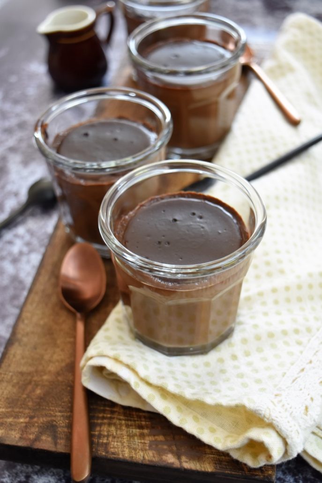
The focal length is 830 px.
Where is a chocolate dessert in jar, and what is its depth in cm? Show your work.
Location: (181, 251)
Edges: (180, 354), (183, 160)
Apparent size = √((183 - 180)² + (354 - 160)²) = 194 px
Real size ≈ 9.5 cm
Depth = focal length · real size / apparent size = 830 · 9.5 / 194 = 40.6 cm
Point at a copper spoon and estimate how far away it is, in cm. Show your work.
Location: (270, 87)
Edges: (244, 51), (298, 123)
Apparent size = √((298 - 244)² + (123 - 51)²) = 90 px
Real size ≈ 6.1 cm
Depth = focal length · real size / apparent size = 830 · 6.1 / 90 = 56.3 cm
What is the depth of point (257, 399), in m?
0.37
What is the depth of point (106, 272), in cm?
47.1
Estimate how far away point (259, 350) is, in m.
0.41
